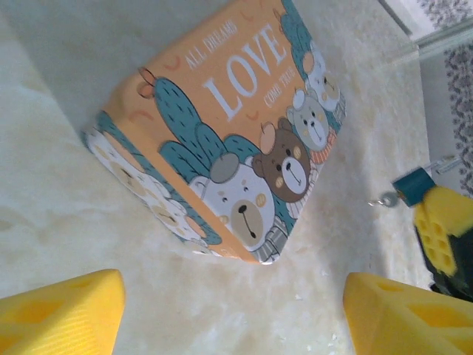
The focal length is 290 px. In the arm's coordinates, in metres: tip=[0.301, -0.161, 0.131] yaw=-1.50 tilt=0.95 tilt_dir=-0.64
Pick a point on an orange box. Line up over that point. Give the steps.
Orange box: pixel (219, 133)
Spot straight below the gripper: (105, 263)
Error right in the picture ≈ 0.028 m
Error up in the picture ≈ 0.071 m
Picture right, in the arm's axes = (cos(yaw), sin(yaw)) = (cos(-1.50), sin(-1.50)) = (0.071, -0.997)
Picture up, in the arm's axes = (-sin(yaw), cos(yaw)) = (0.997, 0.071)
Move = error right * picture right + error up * picture up = 0.028 * (0.071, -0.997) + 0.071 * (0.997, 0.071) = (0.073, -0.023) m
Target = tip + move = (0.301, -0.161) + (0.073, -0.023) = (0.374, -0.184) m
Length of the move = sqrt(0.073^2 + (-0.023)^2) = 0.077 m
Already lined up (within 0.02 m)? 0.077 >= 0.02, so no
